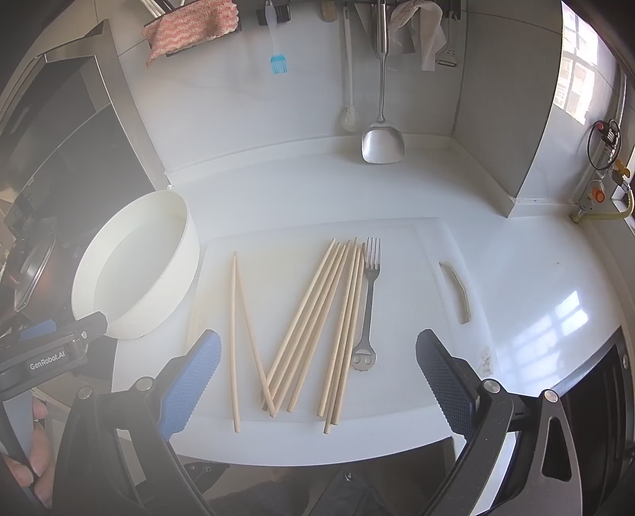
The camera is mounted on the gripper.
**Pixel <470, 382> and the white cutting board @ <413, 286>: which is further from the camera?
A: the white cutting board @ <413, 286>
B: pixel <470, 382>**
A

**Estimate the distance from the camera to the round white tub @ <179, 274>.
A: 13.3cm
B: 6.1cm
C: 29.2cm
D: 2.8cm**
C

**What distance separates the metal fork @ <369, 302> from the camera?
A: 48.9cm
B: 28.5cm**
B

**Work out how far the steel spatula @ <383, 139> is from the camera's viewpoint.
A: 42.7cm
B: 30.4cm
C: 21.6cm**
A

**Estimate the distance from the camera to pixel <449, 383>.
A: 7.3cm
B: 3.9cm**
A

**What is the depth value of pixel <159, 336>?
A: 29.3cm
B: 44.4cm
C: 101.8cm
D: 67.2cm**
A

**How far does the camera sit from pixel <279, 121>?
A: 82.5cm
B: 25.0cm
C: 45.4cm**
C

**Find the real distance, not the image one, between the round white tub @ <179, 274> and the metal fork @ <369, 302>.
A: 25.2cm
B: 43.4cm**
A

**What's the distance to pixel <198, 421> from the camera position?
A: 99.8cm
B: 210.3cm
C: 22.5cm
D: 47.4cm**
C

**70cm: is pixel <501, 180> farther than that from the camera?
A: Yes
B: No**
B

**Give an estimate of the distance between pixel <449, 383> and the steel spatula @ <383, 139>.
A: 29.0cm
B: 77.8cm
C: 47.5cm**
C

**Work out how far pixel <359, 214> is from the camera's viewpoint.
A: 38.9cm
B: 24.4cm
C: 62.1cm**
A

